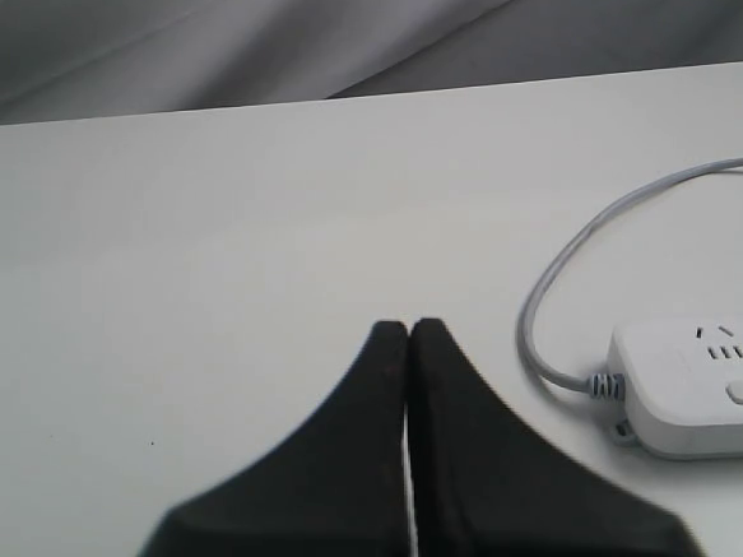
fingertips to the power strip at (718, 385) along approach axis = 14.8 centimetres.
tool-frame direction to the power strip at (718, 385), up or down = Down.
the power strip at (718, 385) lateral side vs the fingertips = Right.
